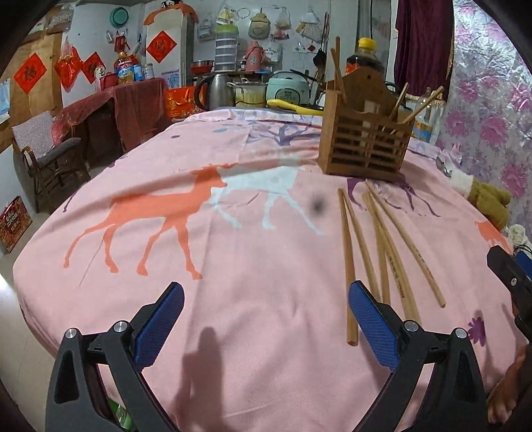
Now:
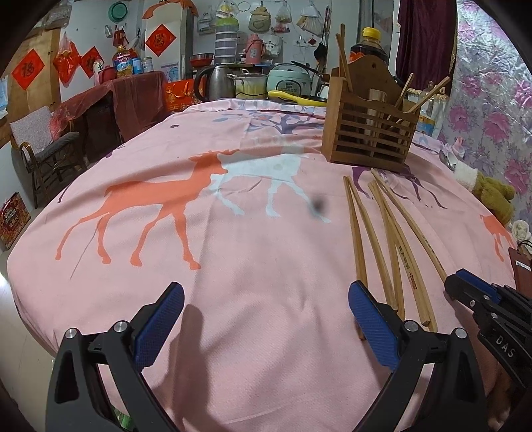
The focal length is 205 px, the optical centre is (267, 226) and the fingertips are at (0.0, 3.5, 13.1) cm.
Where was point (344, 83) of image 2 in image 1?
[339, 97]
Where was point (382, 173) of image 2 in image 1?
[376, 184]
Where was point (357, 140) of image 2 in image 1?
[352, 152]
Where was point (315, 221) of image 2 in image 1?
[308, 233]
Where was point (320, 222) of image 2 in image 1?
[314, 234]
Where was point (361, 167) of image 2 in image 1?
[356, 178]
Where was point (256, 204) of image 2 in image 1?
[254, 217]
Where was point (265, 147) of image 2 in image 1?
[263, 160]
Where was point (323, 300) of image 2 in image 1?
[314, 306]
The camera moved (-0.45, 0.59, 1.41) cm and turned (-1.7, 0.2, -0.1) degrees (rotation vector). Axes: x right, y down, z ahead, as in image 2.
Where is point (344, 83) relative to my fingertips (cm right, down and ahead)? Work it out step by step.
In image 1: (339, 97)
Lens distortion: too large to triangulate
Estimated depth ≈ 21.5 cm
Right of the camera ≈ 10.6 cm
Down from the camera ≈ -19.5 cm
Offset = (right, down, depth) − fingertips = (10.6, -19.5, 21.5) − (0.0, 3.5, 13.1) = (10.6, -23.0, 8.4) cm
Between the fingers? no
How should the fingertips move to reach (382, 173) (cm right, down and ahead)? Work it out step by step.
In image 1: (376, 184)
Lens distortion: too large to triangulate
Estimated depth ≈ 27.5 cm
Right of the camera ≈ 18.0 cm
Down from the camera ≈ -8.2 cm
Offset = (right, down, depth) − fingertips = (18.0, -8.2, 27.5) − (0.0, 3.5, 13.1) = (18.0, -11.7, 14.4) cm
Between the fingers? no
